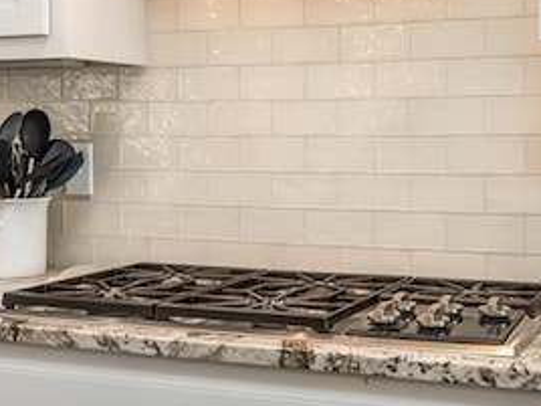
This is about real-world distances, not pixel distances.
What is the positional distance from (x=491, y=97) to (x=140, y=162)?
84 cm

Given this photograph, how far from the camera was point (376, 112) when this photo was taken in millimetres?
2111

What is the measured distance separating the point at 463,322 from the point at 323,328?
0.74ft

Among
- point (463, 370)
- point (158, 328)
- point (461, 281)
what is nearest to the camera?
point (463, 370)

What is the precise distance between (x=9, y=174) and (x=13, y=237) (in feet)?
0.44

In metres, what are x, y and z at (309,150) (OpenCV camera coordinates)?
(0.09, -0.12, 2.18)

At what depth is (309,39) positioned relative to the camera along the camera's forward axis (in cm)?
216

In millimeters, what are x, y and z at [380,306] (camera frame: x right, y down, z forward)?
(187, 174, 1701)

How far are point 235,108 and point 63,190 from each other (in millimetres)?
492

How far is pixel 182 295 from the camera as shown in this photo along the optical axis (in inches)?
71.2

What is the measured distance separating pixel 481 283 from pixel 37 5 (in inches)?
41.7

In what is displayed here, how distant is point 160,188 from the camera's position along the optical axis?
2336mm

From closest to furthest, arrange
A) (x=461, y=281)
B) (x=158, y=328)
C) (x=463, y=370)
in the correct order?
(x=463, y=370)
(x=158, y=328)
(x=461, y=281)

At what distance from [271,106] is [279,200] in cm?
21

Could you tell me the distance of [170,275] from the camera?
2.09m

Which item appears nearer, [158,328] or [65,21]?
[158,328]

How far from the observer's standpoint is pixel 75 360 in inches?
65.9

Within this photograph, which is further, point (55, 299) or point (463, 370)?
point (55, 299)

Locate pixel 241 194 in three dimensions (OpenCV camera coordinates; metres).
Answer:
(-0.07, -0.02, 2.25)

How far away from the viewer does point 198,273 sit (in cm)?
214

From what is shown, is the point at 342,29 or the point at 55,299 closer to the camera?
the point at 55,299

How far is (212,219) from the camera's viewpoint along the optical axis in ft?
7.50

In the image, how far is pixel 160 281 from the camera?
2.00 metres
